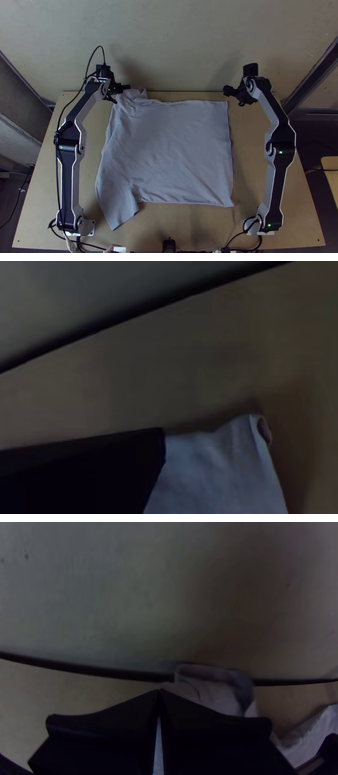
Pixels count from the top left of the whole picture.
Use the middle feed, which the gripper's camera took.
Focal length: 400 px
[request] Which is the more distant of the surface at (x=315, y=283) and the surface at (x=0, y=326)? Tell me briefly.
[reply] That's the surface at (x=0, y=326).
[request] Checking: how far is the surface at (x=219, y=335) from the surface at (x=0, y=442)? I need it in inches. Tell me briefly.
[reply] My estimate is 6.7 inches.
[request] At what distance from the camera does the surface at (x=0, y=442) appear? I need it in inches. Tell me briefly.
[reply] 10.2 inches or so.
